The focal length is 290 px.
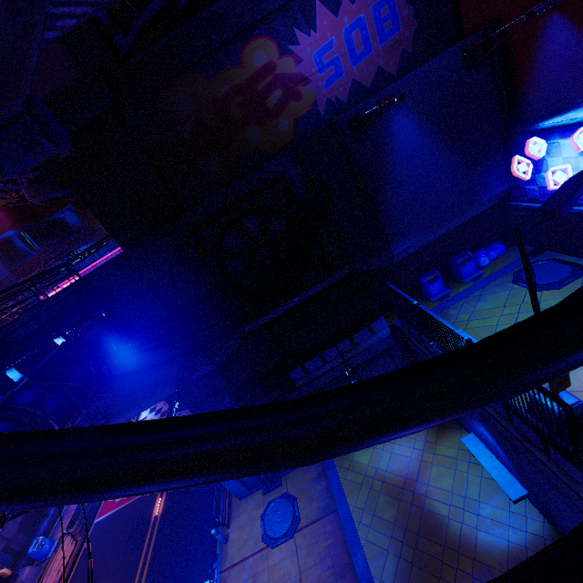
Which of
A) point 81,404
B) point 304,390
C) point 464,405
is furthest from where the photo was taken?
point 304,390

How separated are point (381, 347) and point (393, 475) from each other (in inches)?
213

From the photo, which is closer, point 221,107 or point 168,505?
point 221,107

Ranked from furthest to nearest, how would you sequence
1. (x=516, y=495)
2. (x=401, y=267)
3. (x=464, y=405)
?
(x=401, y=267) → (x=516, y=495) → (x=464, y=405)

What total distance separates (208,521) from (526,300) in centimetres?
1862

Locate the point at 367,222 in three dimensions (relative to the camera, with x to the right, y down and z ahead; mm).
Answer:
(2982, -2697, 11430)

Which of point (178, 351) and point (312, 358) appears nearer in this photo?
point (178, 351)

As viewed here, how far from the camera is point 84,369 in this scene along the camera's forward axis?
823 centimetres

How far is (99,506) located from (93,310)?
2034 cm

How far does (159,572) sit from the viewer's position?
48.1 feet

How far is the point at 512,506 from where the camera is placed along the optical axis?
32.5 ft

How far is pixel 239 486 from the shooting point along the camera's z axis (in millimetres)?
15102

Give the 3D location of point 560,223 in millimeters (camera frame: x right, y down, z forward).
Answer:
(10670, -2690, 11555)

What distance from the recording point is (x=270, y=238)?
11.6 m

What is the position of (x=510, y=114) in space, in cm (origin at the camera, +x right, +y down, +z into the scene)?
(791, -640, 1053)

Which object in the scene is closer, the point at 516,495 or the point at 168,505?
the point at 516,495

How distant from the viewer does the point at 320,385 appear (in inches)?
540

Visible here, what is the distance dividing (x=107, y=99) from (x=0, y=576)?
27836 millimetres

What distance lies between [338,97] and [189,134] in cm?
606

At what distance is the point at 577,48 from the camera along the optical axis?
8.16 meters

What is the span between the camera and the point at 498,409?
26.3 ft

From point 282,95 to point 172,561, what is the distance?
73.4 feet

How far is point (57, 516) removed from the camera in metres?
22.1
